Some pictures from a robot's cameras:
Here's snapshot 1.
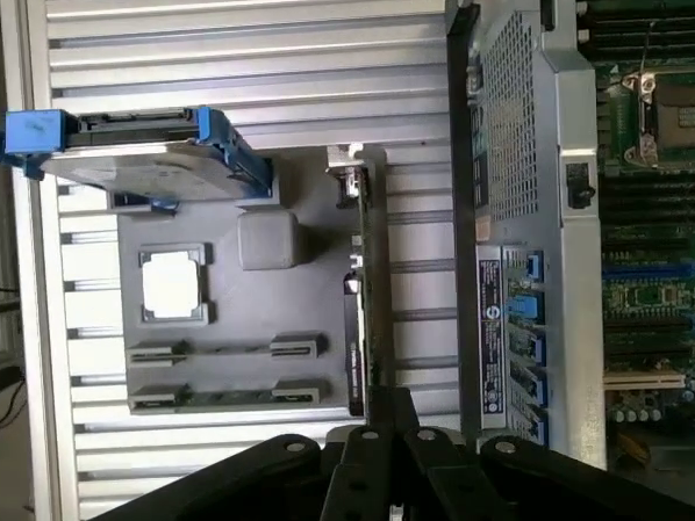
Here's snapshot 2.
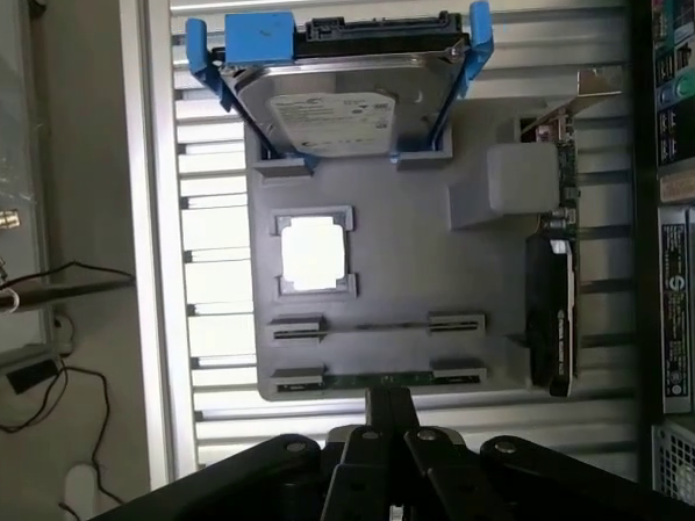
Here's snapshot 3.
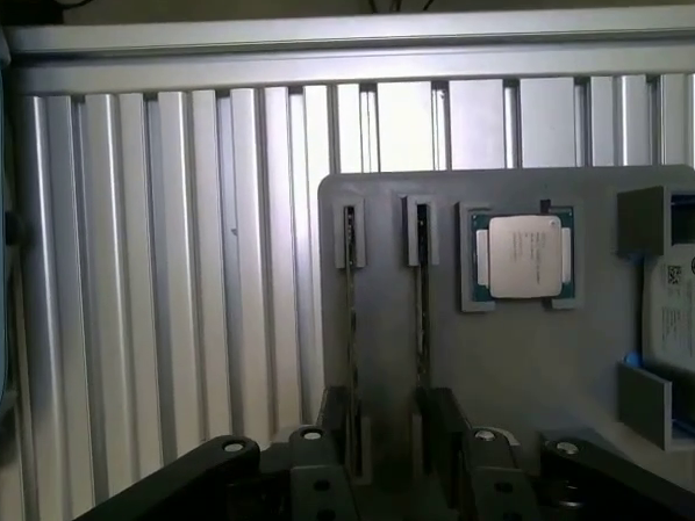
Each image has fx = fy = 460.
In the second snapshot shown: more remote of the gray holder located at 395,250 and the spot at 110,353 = spot at 110,353
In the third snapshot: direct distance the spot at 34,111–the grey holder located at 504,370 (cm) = 29.6
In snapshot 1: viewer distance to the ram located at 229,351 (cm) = 36.2
